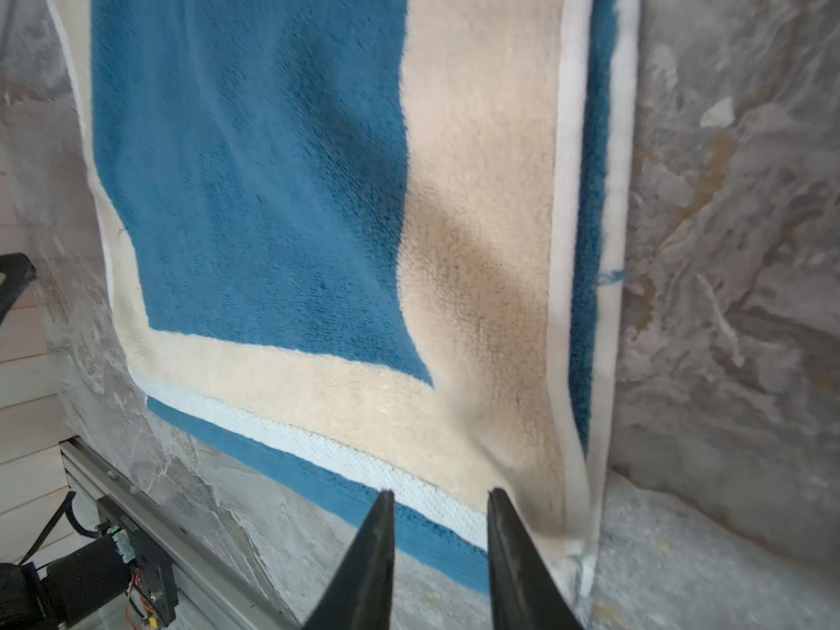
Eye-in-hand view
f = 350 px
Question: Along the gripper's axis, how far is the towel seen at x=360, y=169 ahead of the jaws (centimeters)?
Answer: approx. 5.2 cm

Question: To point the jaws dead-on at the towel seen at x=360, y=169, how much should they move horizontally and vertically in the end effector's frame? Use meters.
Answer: 0.023 m to the left; 0.075 m up

